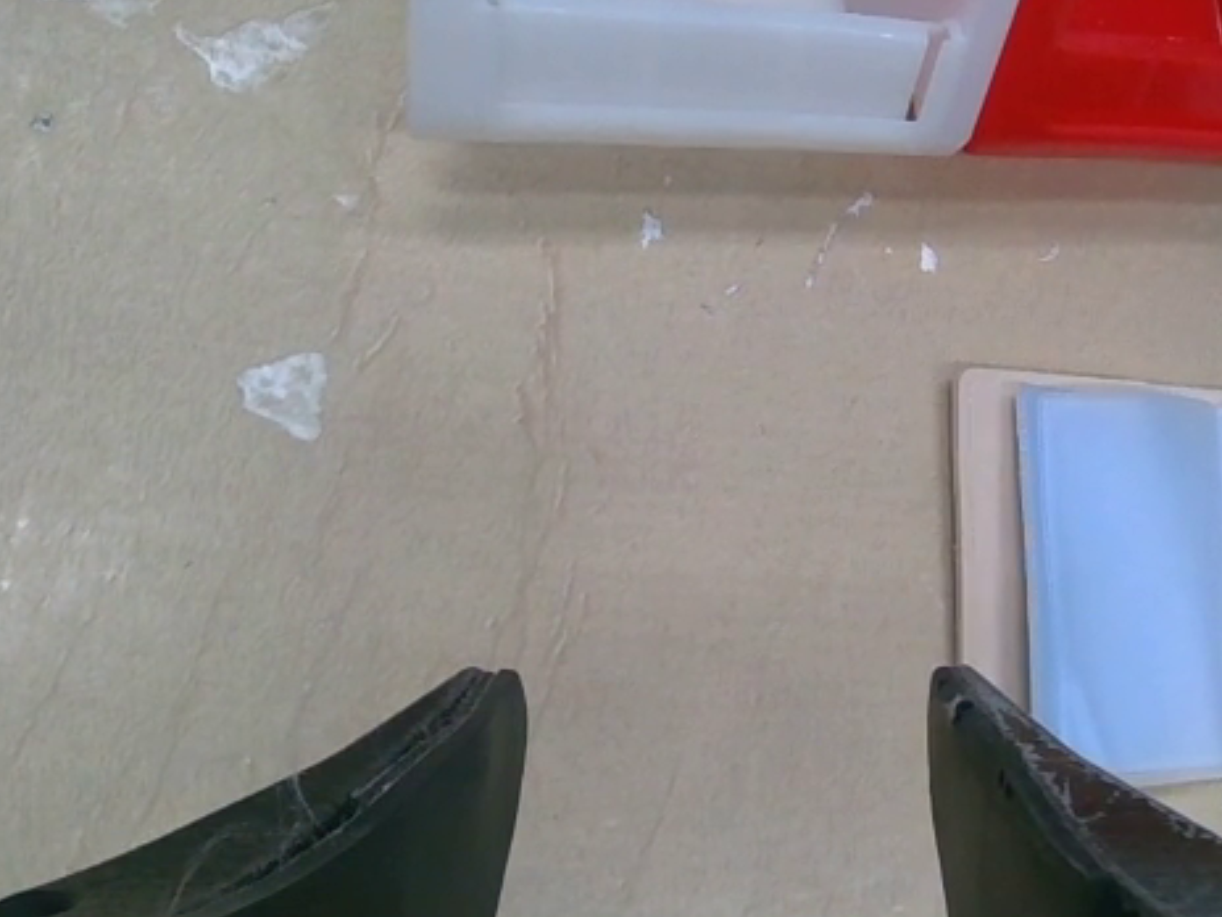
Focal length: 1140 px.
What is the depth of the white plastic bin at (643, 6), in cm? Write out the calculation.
Actual span ≈ 11.7 cm
Edge pixels: (412, 6), (1012, 6)
Apparent span = 1012 − 412 = 600 px
Distance = focal length × actual span ÷ apparent span = 1140 × 11.7 ÷ 600 = 22.2 cm
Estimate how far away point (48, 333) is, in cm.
20.7
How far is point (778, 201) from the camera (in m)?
0.267
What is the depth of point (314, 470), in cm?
22.2
